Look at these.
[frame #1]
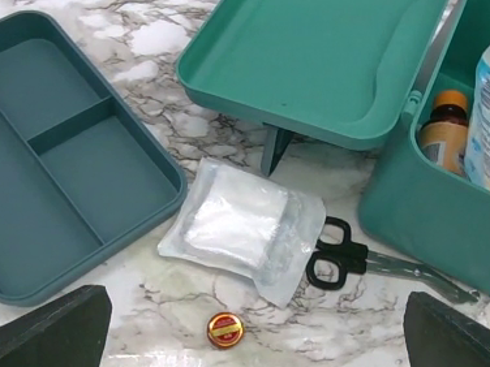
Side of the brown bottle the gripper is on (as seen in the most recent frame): left
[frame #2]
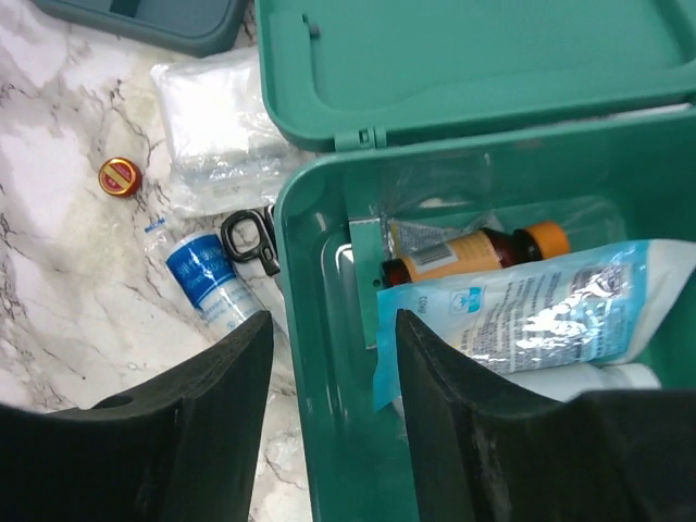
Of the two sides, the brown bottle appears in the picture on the right.
